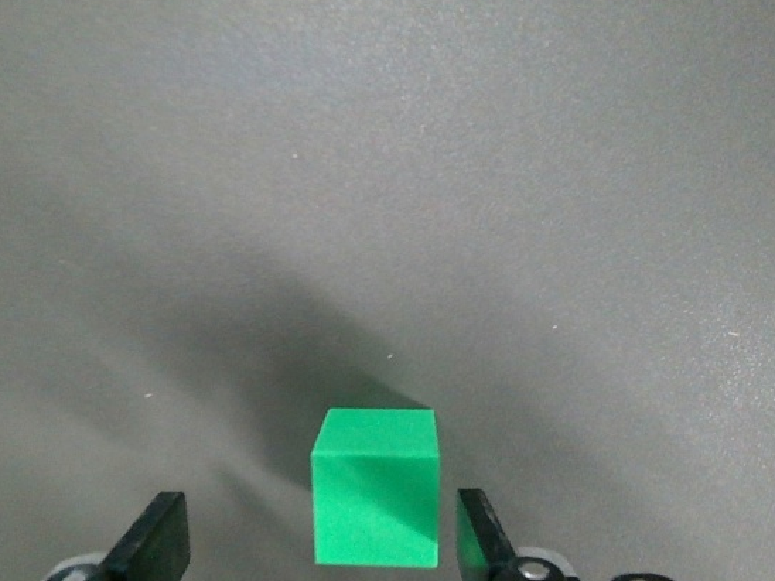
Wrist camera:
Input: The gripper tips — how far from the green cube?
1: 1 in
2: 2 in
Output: 1: 1 in
